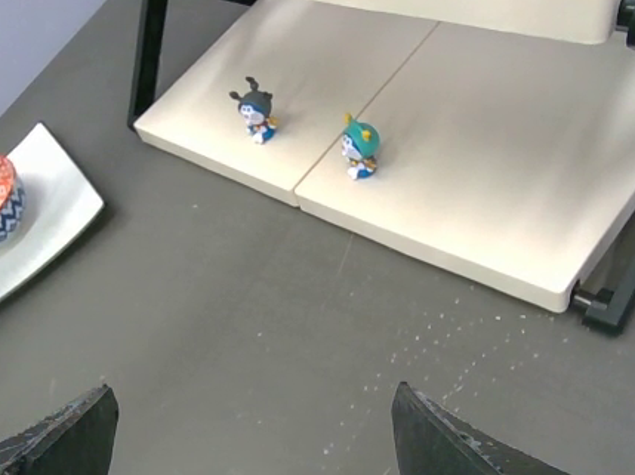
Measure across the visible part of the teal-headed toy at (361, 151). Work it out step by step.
Real span ≈ 4.4 cm
Edges: (361, 123), (361, 178)
Apparent span = 178 - 123 = 55 px
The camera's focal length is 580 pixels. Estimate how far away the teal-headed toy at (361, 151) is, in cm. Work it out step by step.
Distance from the camera = focal length · real span / apparent span = 580 · 4.4 / 55 = 46.4 cm
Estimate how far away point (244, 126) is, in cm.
55.1
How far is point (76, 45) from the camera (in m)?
0.813
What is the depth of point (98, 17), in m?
0.833
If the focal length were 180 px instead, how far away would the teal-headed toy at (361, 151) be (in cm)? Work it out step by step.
Distance from the camera = focal length · real span / apparent span = 180 · 4.4 / 55 = 14.4 cm
